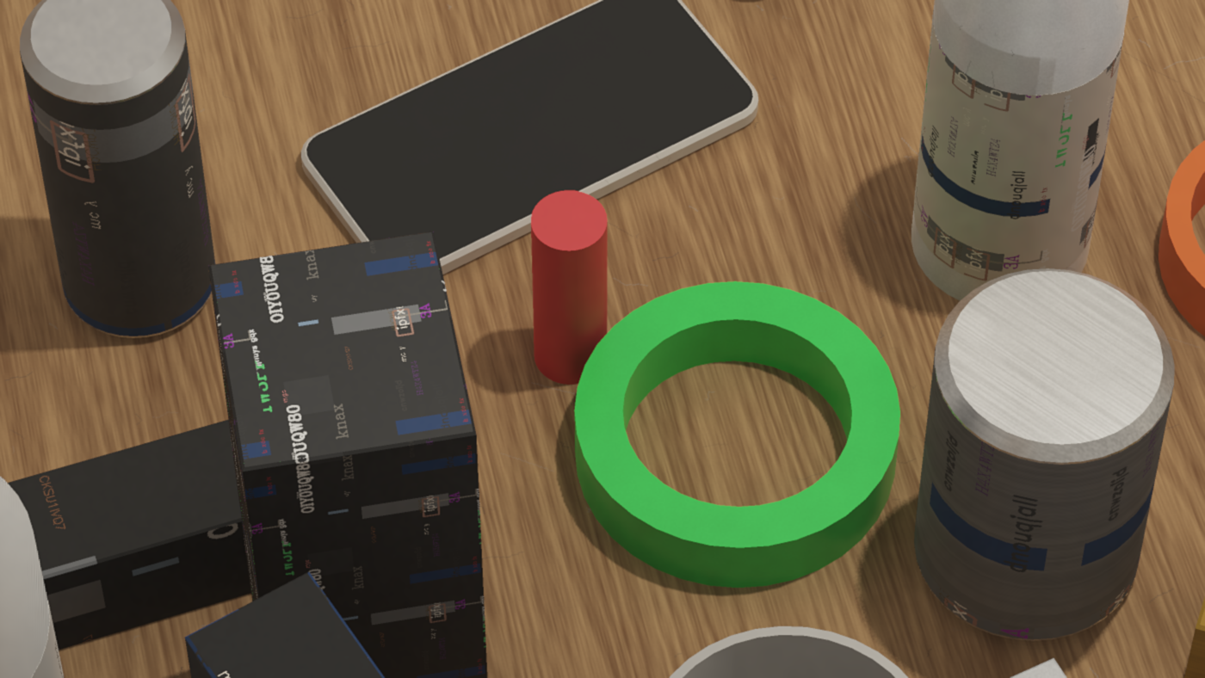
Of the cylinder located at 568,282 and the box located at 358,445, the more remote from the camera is the cylinder.
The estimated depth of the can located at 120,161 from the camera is 4 feet.
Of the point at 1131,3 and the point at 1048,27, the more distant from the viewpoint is the point at 1131,3.
